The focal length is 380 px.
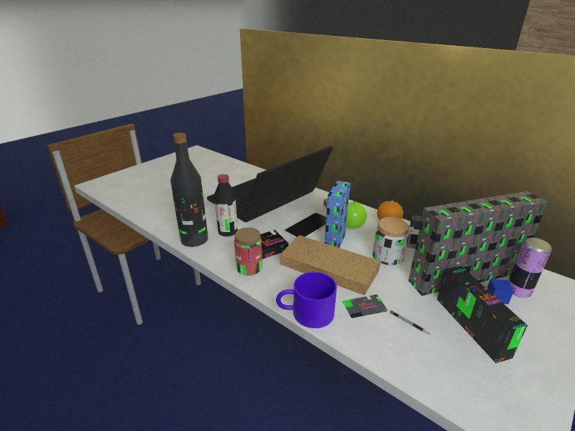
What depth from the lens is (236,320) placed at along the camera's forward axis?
192.4 cm

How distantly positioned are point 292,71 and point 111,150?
99.6 cm

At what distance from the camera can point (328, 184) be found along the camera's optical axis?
5.619 feet

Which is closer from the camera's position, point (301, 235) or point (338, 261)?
point (338, 261)

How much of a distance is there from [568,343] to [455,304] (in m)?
0.218

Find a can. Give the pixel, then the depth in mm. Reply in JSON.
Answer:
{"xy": [529, 266], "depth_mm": 818}

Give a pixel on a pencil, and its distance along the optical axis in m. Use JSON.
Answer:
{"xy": [408, 322], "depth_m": 0.789}

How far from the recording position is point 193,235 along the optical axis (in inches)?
39.77

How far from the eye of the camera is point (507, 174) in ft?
3.985

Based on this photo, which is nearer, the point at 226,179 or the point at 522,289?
the point at 522,289

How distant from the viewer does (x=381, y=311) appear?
2.695 feet

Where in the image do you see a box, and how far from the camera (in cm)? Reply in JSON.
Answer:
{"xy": [474, 238], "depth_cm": 81.9}

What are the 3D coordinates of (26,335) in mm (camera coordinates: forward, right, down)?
(1838, -1265, 579)

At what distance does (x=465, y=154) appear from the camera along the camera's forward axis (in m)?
1.274

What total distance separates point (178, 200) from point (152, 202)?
1.092 ft

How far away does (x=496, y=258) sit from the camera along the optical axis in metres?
0.878

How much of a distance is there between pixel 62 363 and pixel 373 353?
1.573 metres

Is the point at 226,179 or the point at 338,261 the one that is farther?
the point at 226,179

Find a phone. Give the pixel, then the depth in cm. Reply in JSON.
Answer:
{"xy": [307, 226], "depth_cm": 110.3}

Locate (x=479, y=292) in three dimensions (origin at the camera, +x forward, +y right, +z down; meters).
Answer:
(0.744, 0.376, 0.152)

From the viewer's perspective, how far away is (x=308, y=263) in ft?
2.992
